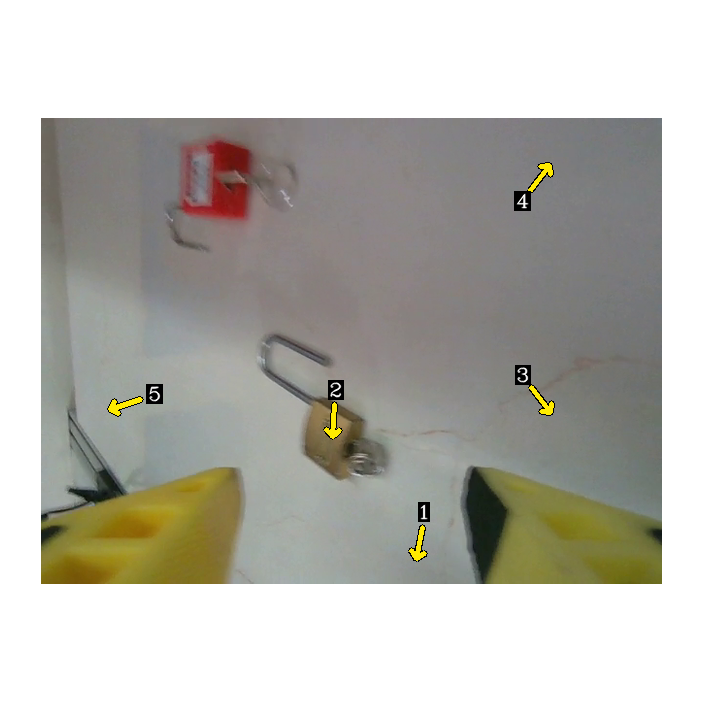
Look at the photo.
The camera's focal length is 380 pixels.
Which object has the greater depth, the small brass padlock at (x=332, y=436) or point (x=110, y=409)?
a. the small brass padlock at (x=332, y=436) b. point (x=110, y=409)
b.
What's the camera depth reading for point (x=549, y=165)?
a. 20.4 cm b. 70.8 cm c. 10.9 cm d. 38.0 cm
c.
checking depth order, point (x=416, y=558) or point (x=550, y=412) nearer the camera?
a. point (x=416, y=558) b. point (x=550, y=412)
b.
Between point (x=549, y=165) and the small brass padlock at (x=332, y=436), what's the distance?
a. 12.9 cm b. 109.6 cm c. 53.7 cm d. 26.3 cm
a.
